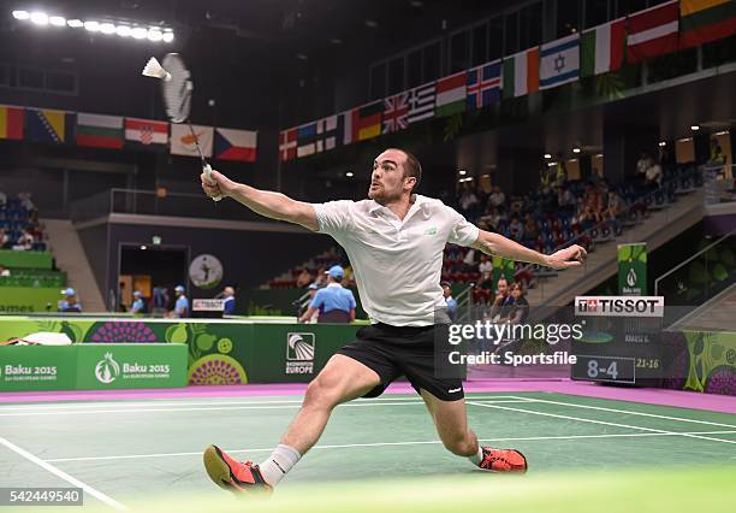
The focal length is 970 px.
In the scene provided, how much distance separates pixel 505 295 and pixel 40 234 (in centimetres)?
2061

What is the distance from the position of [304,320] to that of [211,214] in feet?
57.9

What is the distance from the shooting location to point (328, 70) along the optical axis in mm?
35406

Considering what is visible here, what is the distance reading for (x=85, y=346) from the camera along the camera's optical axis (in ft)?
42.0

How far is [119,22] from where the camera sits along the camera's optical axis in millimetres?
28234

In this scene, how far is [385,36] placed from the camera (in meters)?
32.0

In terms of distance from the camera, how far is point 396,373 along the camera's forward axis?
5164mm

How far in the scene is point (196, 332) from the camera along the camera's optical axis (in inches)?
550

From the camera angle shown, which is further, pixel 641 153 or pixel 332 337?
pixel 641 153

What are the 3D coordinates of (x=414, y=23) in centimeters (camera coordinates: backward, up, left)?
(-3067, 734, -146)

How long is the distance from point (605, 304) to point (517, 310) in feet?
5.66

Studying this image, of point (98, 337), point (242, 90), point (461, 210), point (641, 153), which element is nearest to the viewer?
point (98, 337)

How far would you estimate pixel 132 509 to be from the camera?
182 inches

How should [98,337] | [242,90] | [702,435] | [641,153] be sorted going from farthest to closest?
[242,90] > [641,153] > [98,337] > [702,435]

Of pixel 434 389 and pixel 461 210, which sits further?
pixel 461 210

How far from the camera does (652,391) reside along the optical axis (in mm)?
14102

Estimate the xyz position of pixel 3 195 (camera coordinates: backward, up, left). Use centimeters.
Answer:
(-3391, 212, 1272)

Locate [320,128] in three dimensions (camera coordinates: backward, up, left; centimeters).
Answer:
(-3269, 430, 160)

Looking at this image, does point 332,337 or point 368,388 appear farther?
point 332,337

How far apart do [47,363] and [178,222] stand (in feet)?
65.1

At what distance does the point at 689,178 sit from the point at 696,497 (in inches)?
761

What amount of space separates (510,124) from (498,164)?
5.63 meters

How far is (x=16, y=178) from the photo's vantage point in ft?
119
